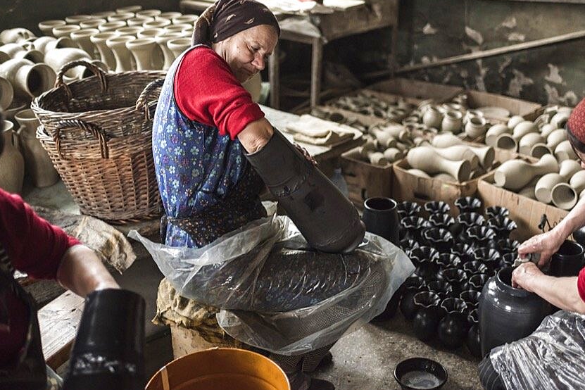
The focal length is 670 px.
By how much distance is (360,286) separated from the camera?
2.34 metres

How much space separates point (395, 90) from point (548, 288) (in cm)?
417

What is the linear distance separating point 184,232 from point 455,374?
1.27m

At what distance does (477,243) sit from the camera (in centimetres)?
333

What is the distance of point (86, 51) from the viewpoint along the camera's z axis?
4.39 metres

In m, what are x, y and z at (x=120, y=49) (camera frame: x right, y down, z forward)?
(-1.06, -0.90, 4.15)

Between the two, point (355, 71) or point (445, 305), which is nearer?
point (445, 305)

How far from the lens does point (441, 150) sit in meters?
4.18

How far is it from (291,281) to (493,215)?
166 centimetres

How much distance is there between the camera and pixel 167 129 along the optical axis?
222 centimetres

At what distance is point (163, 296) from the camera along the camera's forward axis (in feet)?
7.83

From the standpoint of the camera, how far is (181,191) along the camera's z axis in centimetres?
227

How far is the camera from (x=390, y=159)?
14.1ft

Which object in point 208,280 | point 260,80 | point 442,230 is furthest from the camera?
point 260,80

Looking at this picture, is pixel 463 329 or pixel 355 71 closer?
pixel 463 329

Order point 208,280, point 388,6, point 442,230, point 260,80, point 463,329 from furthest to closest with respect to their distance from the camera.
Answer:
point 388,6 > point 260,80 > point 442,230 > point 463,329 > point 208,280

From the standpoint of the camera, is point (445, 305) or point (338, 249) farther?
point (445, 305)

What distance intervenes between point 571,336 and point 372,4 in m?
4.13

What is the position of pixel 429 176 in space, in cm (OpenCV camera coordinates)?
(84, -11, 409)

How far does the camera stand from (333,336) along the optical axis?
2.32 m

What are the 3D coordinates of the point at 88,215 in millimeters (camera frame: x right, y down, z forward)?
(-869, 85, 2854)

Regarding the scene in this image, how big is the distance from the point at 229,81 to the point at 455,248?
5.60 ft

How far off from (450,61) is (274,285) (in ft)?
14.2
